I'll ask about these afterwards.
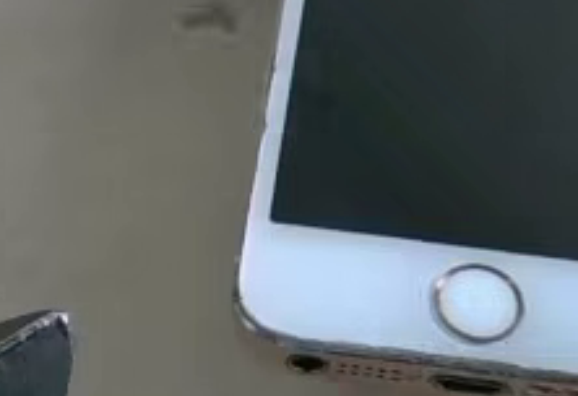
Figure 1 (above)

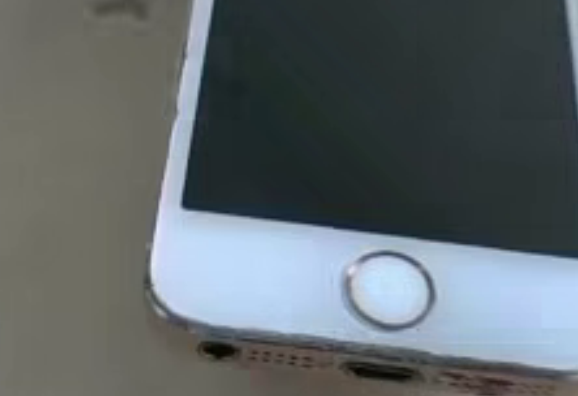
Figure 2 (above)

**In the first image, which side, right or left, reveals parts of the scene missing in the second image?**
left

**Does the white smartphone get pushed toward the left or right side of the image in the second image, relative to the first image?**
left

